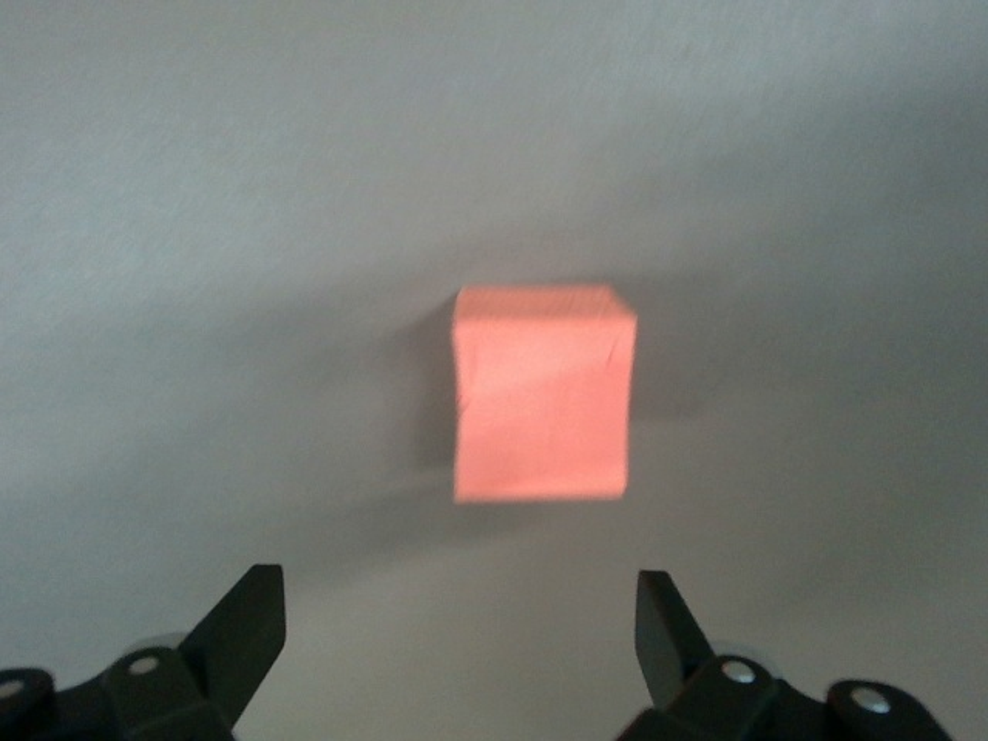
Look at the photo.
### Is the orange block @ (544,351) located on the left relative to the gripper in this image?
no

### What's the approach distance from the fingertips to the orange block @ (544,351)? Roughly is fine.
approx. 3 cm

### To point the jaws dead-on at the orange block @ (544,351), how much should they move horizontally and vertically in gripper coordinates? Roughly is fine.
right by 2 cm, up by 7 cm

